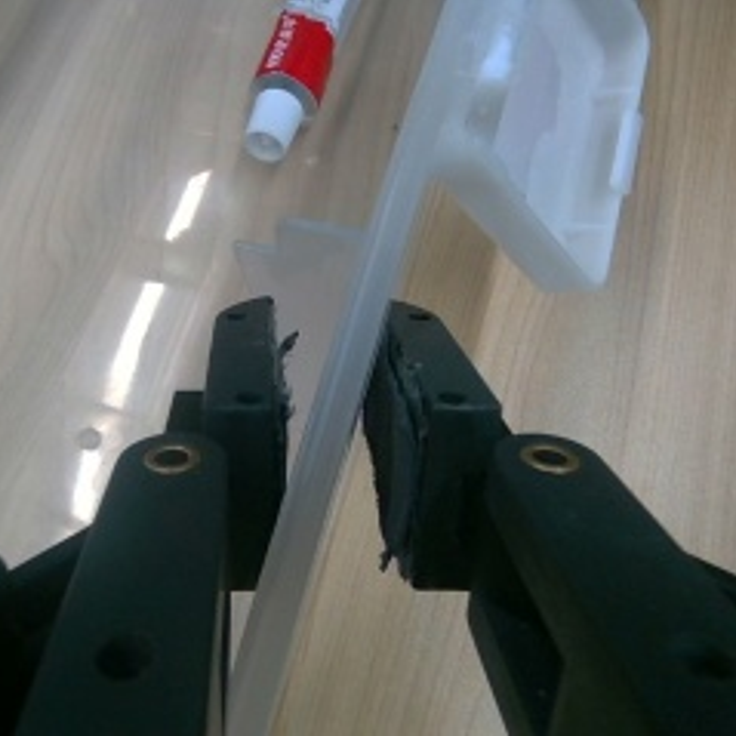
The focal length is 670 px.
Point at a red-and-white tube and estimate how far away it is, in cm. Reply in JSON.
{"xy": [291, 84], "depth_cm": 19.5}
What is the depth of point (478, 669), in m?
0.15
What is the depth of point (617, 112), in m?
0.14
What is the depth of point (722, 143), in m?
0.20
